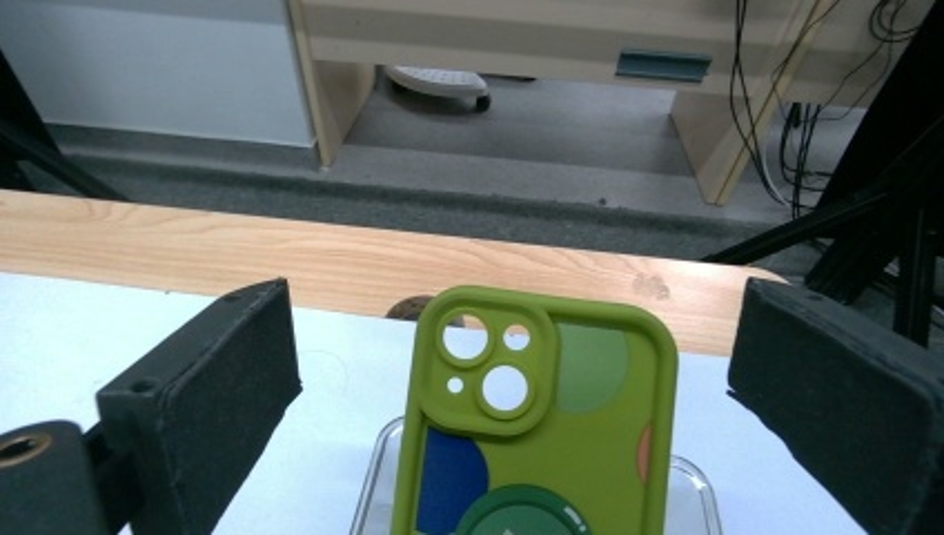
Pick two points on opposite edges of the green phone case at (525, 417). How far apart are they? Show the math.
Real size ≈ 7.5 cm
Opposite edges: (408, 407), (670, 431)
Size in the image = sqrt((670 - 408)^2 + (431 - 407)^2) = 263 px
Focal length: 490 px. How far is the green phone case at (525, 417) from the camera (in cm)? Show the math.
Distance from the camera = focal length * real size / size in the image = 490 * 7.5 / 263 = 14.0 cm
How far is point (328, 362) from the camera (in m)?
0.250
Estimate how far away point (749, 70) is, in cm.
115.1
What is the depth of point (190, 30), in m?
1.211
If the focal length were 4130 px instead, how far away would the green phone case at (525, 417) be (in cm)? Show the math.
Distance from the camera = focal length * real size / size in the image = 4130 * 7.5 / 263 = 117.8 cm
